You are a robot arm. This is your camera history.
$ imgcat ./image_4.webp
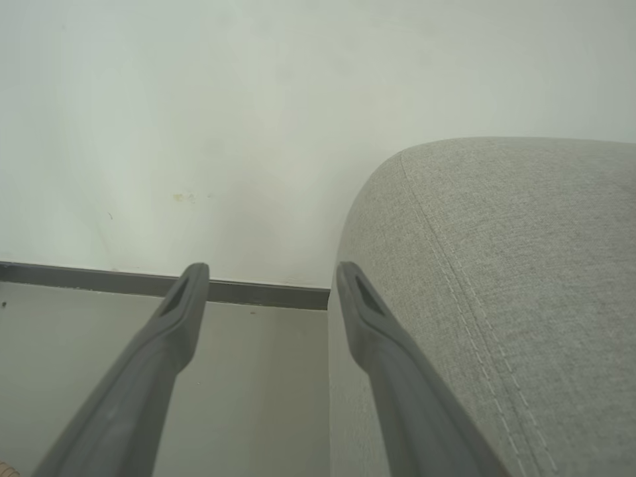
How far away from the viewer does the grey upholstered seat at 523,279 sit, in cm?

15.5 cm

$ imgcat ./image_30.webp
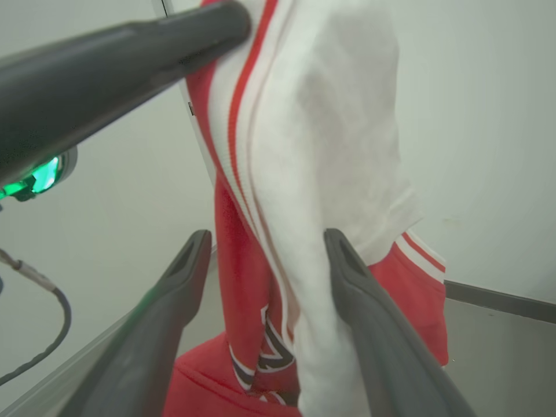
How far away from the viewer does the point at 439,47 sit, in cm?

45.6 cm

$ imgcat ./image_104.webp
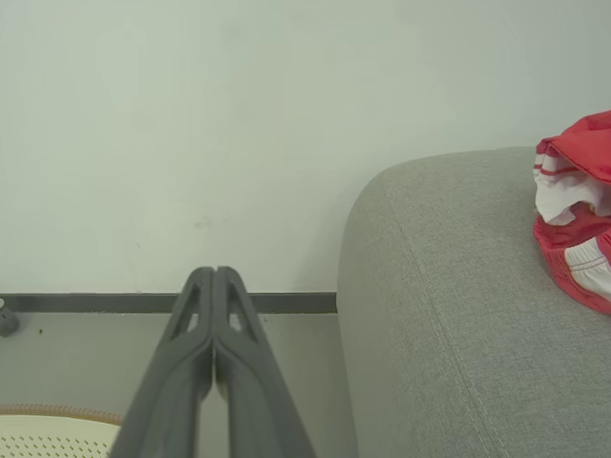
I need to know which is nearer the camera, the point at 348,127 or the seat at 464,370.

the seat at 464,370

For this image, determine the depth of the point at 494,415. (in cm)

24.7 cm

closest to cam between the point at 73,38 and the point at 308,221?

the point at 73,38

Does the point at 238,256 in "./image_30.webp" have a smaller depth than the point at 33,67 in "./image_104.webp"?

yes

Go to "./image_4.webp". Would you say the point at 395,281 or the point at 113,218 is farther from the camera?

the point at 113,218

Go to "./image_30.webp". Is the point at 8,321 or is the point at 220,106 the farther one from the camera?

the point at 8,321

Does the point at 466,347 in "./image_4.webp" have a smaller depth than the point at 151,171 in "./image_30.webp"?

yes

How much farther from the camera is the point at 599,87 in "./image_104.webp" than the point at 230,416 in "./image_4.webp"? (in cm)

17.7 cm

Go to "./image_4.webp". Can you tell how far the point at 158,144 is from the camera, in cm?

42.6 cm

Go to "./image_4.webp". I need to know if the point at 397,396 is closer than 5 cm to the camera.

no

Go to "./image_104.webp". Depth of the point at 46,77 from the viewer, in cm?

56.5 cm

